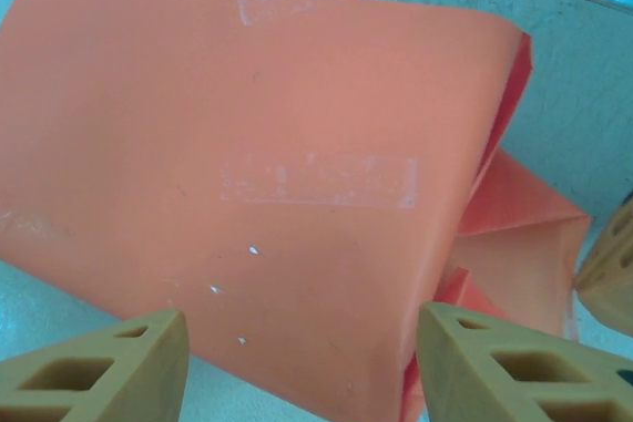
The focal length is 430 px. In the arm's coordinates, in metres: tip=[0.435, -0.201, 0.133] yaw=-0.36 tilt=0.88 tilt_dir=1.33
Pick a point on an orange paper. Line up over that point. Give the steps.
Orange paper: at (253, 153)
Spot straight below the gripper: (316, 332)
Offset right in the image ≈ -0.023 m
Offset up in the image ≈ 0.060 m
Image right, in the arm's axes = (cos(yaw), sin(yaw)) = (cos(-0.36), sin(-0.36)) = (0.936, -0.352)
Image up, in the arm's axes = (-sin(yaw), cos(yaw)) = (0.352, 0.936)
Move = offset right × image right + offset up × image up = -0.023 × (0.936, -0.352) + 0.060 × (0.352, 0.936) = (0.000, 0.064) m
Goal = tip + move = (0.435, -0.201) + (0.000, 0.064) = (0.435, -0.137) m
Distance to move = √(0.000² + 0.064²) = 0.064 m
Lined up before moving (within 0.02 m)? 0.064 ≥ 0.02, so no
